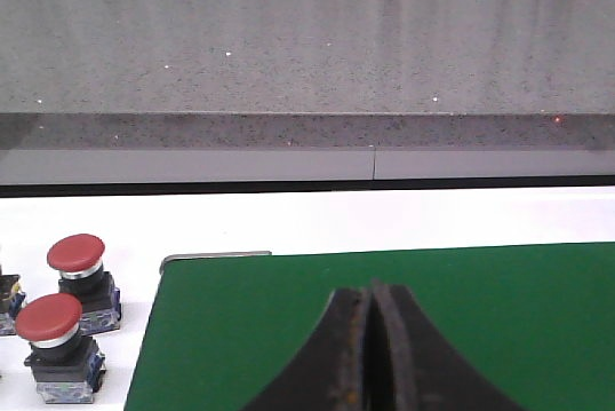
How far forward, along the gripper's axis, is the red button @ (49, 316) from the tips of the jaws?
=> 21.4 centimeters forward.
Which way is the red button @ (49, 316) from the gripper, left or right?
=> Left, no doubt.
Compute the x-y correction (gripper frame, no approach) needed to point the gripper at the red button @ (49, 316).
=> It's 19.6 centimeters left and 12.4 centimeters down.
